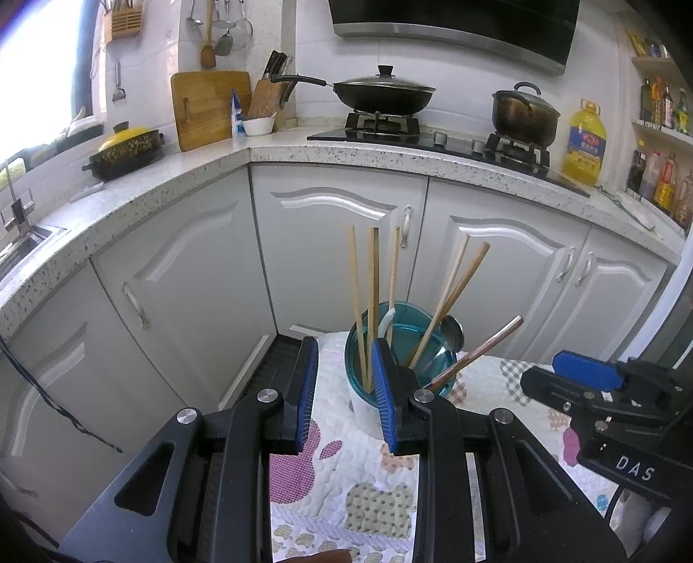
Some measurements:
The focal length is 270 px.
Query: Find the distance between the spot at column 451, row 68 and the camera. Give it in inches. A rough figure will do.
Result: about 28in
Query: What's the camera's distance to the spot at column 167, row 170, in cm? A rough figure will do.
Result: about 45cm
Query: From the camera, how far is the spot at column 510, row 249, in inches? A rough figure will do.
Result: about 22in
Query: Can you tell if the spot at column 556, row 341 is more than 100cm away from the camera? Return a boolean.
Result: false
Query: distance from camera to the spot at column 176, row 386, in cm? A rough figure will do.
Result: about 50cm
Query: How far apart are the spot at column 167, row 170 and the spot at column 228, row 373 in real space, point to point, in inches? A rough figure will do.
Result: about 23in
